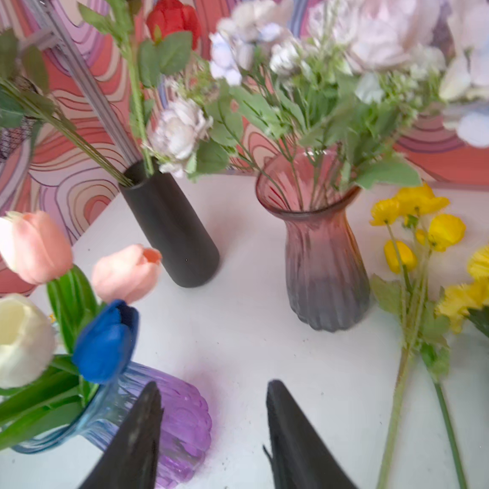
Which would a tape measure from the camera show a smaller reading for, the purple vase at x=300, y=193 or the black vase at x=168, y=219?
the purple vase
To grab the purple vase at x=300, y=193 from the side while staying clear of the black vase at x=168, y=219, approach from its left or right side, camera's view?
right
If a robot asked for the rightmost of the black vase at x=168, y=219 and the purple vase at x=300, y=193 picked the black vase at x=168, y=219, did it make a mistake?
yes
